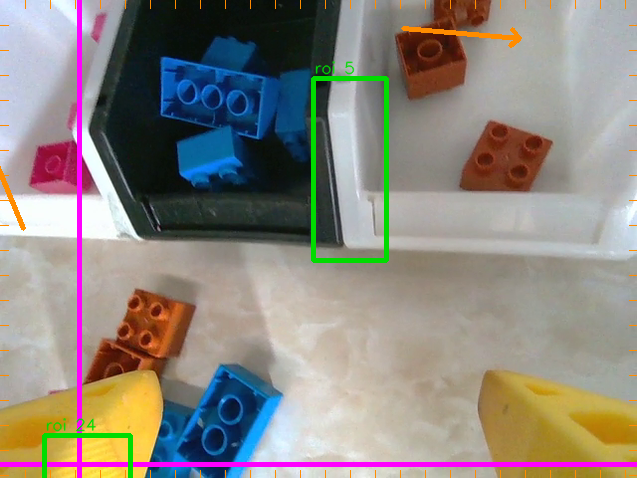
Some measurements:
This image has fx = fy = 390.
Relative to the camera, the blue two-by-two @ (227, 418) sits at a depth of 19.0 cm.
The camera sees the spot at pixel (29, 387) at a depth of 25.2 cm.
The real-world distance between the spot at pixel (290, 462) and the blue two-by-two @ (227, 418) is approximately 4.0 cm.
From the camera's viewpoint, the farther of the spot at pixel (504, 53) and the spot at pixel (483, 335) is the spot at pixel (504, 53).
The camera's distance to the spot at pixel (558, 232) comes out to 15.7 cm.
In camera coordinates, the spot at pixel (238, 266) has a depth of 23.5 cm.
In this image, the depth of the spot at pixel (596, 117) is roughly 17.4 cm.
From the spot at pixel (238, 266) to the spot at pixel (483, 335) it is 13.9 cm.
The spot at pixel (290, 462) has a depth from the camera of 19.7 cm.
